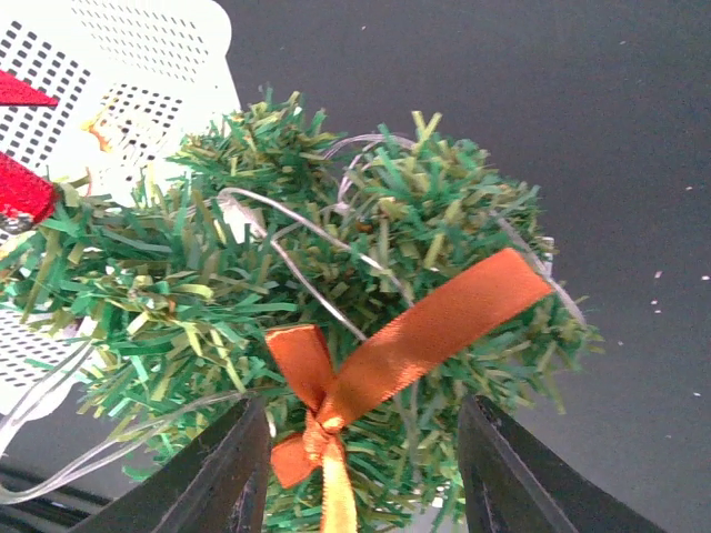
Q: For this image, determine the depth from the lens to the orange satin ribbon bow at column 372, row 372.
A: 10.0 cm from the camera.
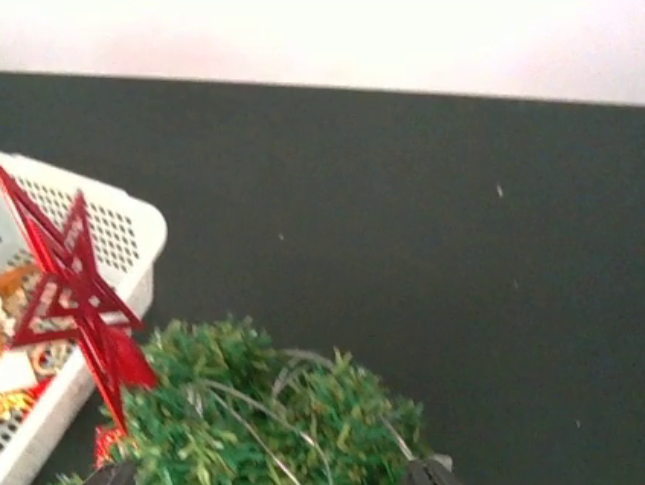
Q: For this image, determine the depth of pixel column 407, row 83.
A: 73.3 cm from the camera.
